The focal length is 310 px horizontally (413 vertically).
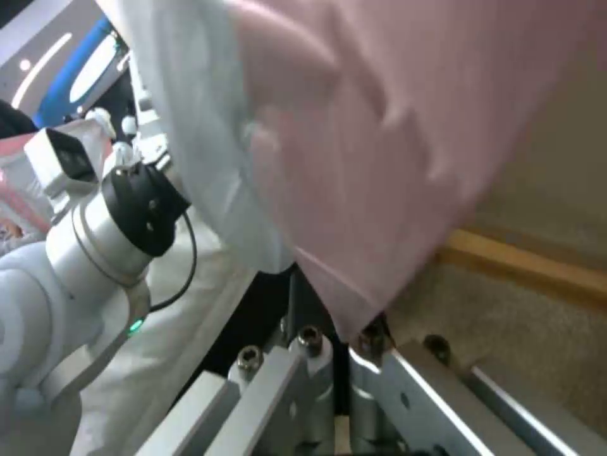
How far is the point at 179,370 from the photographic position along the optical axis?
50.9 centimetres

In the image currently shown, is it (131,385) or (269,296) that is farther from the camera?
(269,296)

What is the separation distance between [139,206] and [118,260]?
35 mm

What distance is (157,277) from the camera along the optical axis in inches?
19.06

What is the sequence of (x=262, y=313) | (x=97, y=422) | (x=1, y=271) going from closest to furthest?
(x=1, y=271), (x=97, y=422), (x=262, y=313)

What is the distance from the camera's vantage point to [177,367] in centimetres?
50.6

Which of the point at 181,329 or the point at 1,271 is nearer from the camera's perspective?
the point at 1,271

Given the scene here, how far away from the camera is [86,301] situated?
0.233 metres

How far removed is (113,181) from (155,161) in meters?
0.033

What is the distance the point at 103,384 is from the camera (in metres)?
0.446

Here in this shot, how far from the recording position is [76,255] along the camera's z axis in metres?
0.224

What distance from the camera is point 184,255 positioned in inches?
19.67

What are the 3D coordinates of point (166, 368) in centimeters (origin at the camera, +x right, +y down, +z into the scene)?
(-22.1, 16.5, 49.1)

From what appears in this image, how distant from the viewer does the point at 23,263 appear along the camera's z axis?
0.221m

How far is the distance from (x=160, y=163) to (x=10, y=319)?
0.418 ft

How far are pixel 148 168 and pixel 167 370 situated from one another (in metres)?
0.346

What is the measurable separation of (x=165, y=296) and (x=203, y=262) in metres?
0.070

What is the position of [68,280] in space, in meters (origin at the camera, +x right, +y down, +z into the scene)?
(-0.175, 0.027, 0.226)

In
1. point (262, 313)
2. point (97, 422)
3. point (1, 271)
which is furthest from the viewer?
point (262, 313)

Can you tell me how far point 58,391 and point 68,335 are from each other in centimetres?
3.3

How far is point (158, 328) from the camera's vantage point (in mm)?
484

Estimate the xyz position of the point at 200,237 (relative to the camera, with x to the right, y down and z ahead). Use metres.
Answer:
(-0.172, 0.008, 0.511)
